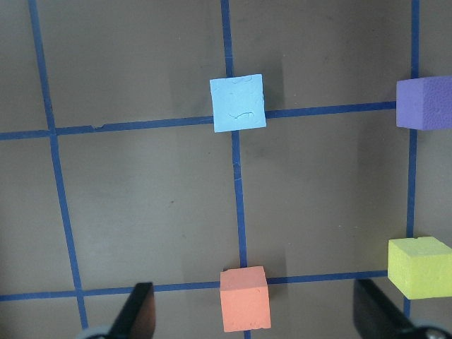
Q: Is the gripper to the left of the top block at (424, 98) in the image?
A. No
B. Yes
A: B.
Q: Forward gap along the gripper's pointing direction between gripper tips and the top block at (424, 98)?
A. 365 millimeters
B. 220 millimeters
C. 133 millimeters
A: B.
